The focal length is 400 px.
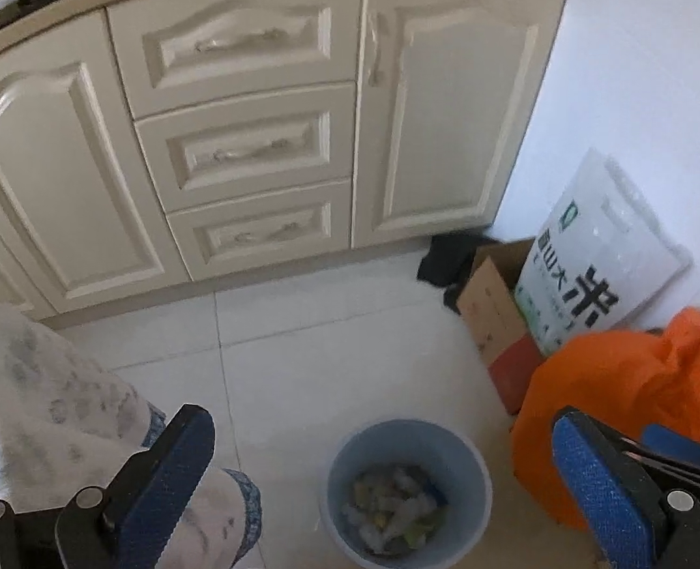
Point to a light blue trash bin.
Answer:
[342, 466]

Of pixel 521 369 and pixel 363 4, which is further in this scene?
pixel 521 369

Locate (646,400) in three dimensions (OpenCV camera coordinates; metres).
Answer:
(0.389, 0.152, 0.431)

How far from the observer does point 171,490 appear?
0.083 m

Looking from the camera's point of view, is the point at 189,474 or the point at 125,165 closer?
the point at 189,474

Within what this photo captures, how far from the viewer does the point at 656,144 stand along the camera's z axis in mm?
466

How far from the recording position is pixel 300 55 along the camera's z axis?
52.0 cm

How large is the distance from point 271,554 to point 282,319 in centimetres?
51.8

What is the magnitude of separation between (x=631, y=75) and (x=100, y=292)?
1.053 metres

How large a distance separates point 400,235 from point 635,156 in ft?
1.661

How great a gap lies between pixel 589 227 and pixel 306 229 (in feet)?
1.671

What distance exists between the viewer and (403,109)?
63.4 cm

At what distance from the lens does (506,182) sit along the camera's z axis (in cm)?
83.2

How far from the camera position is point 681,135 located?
418mm

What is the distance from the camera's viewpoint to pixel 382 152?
697 millimetres

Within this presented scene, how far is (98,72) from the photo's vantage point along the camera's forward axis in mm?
440

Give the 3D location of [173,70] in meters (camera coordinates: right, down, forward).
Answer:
(-0.247, -0.295, 0.482)

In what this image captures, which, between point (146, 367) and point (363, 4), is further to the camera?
point (146, 367)
